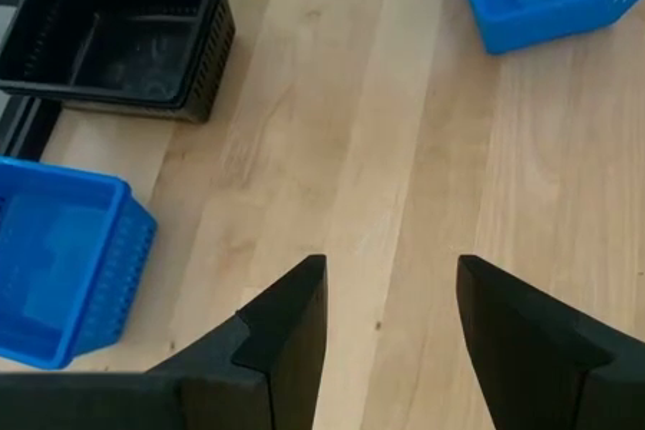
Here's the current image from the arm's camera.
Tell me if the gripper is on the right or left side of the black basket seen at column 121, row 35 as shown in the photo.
right

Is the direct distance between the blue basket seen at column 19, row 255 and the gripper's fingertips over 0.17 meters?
yes

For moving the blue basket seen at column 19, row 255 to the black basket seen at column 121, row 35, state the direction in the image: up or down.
up

